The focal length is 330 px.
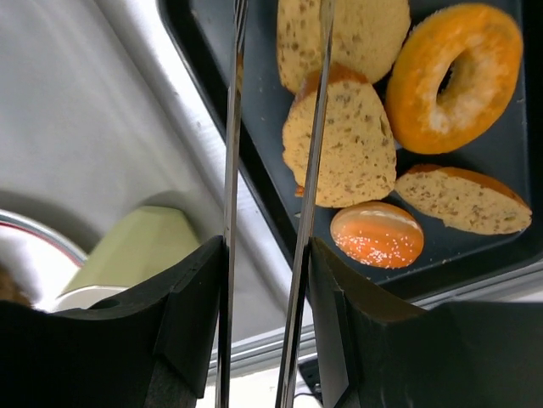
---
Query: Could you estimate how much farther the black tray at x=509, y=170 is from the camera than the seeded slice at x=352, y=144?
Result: about 57mm
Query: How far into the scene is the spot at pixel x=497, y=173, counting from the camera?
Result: about 288mm
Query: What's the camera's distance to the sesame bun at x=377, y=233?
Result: about 266mm
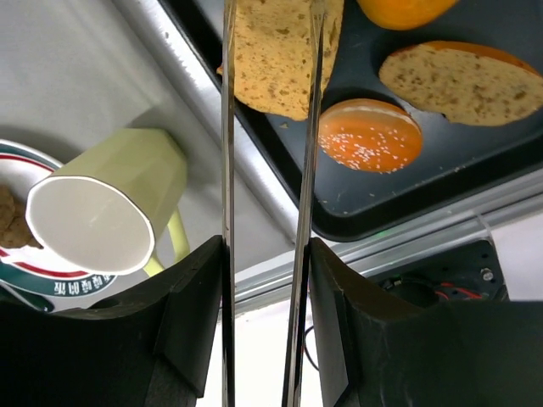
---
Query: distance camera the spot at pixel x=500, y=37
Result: about 239mm
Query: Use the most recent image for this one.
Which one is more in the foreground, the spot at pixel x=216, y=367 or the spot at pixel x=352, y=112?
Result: the spot at pixel x=352, y=112
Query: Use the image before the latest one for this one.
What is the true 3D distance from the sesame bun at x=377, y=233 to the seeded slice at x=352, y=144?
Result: about 80mm
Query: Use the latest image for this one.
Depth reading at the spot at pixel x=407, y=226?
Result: about 340mm
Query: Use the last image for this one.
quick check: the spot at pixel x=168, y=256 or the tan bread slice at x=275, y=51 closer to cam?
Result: the tan bread slice at x=275, y=51
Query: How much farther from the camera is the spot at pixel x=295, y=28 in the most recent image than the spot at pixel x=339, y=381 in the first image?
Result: 143mm
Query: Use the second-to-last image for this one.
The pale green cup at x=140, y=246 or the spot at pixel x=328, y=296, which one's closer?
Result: the spot at pixel x=328, y=296
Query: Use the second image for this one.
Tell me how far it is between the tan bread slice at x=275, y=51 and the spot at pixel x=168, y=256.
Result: about 246mm
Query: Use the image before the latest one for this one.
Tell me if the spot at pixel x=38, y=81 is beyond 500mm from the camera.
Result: no
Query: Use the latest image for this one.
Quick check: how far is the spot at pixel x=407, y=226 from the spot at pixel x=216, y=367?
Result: about 343mm
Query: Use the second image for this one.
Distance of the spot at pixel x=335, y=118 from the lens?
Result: about 252mm
